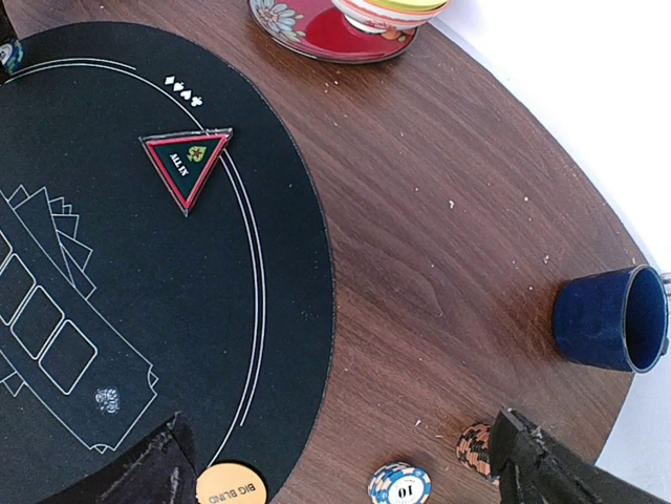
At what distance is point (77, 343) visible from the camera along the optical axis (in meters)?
0.191

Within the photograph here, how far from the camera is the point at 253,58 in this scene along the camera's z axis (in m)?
0.257

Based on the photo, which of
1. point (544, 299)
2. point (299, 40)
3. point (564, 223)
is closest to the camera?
point (299, 40)

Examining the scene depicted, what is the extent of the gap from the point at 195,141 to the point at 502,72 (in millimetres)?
313

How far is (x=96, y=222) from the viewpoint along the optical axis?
208 mm

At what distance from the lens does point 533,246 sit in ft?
0.952

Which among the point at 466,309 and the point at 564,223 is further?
the point at 564,223

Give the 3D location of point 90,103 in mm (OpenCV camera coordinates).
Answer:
(-198, -116, 217)

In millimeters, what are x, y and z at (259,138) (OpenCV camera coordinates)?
(-59, -81, 245)

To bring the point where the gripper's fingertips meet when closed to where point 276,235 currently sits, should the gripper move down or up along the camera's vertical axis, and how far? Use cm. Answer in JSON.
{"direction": "up", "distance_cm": 6.4}

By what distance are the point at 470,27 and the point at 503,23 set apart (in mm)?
39

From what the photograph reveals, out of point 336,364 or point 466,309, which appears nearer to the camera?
point 336,364

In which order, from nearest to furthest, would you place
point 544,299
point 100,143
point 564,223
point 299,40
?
point 100,143 → point 299,40 → point 544,299 → point 564,223

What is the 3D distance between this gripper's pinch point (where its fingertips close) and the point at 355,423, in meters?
0.154

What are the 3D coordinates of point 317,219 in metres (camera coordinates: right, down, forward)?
(-0.016, -0.020, 0.245)

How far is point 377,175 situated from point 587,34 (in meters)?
0.247

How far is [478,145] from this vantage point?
293 millimetres

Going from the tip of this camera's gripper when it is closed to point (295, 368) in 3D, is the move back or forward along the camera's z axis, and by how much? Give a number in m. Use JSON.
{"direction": "forward", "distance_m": 0.133}

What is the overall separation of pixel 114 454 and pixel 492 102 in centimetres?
43.7

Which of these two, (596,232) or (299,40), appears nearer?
(299,40)

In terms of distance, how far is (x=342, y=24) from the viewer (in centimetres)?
27.7

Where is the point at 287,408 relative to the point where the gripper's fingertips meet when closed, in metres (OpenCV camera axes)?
(-0.037, 0.051, 0.127)

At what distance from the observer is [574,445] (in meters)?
0.271

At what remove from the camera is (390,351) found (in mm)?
244

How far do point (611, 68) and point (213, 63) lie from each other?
360 millimetres

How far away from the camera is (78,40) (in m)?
0.221

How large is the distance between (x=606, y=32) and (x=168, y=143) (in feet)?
1.246
